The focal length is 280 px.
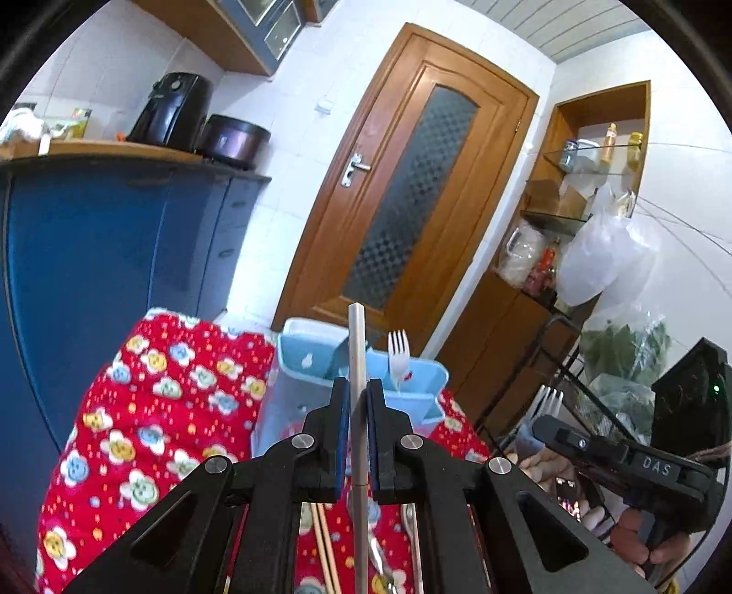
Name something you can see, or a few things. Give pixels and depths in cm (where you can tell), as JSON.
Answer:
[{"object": "straight grey metal rod", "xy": [355, 347], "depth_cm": 13.4}, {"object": "metal fork", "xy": [547, 403]}]

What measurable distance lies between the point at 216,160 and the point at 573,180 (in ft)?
5.503

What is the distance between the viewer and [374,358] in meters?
0.290

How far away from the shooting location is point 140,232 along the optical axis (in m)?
0.505

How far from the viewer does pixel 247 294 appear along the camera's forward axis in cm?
147.9

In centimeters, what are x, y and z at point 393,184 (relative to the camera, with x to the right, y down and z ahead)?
(16.2, -63.4, 128.1)

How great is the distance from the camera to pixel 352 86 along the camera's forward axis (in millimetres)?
1066

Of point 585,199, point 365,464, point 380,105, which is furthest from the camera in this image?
point 380,105

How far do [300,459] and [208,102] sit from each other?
1.109 meters

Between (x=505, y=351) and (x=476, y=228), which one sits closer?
(x=505, y=351)

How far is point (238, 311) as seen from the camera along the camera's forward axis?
151.7cm

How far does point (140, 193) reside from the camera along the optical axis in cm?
43.9

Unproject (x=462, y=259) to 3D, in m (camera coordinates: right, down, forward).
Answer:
(0.544, -0.287, 1.424)

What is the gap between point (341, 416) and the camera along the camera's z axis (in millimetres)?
94

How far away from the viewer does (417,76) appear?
1041mm

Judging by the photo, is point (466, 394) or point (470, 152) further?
point (470, 152)

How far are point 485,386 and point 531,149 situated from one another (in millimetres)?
1280

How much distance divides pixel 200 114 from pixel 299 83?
654 millimetres
